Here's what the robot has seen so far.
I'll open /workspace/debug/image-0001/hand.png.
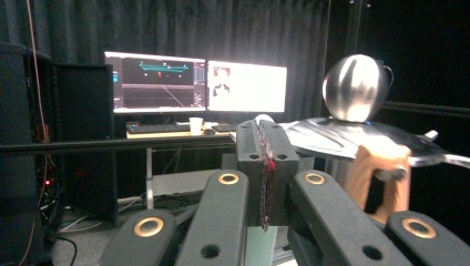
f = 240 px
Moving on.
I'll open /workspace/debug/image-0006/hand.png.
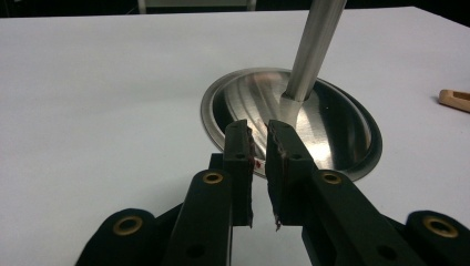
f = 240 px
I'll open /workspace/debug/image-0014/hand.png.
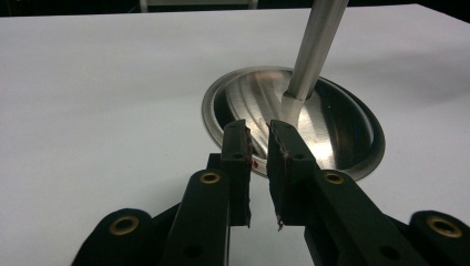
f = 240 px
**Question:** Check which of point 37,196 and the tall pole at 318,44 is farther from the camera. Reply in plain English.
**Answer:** The tall pole at 318,44 is the farther one.

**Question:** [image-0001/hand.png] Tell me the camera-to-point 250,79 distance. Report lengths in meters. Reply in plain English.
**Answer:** Roughly 1.72 m.

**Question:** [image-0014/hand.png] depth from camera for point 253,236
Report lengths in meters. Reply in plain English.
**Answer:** I'd say 0.12 m.

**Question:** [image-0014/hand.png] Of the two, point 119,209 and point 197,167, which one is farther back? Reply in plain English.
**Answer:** Point 197,167 is more distant.

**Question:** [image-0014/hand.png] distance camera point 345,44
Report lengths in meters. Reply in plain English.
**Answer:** Depth: 0.32 m.

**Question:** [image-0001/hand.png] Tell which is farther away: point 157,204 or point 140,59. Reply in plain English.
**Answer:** The farther one is point 157,204.

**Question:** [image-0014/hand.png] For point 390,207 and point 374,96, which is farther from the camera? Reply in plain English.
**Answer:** The farther one is point 374,96.

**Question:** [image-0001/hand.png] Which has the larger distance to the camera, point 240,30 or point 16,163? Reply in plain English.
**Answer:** Point 240,30, by depth.

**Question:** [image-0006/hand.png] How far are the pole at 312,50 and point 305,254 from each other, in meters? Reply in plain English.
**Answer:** Roughly 0.12 m.

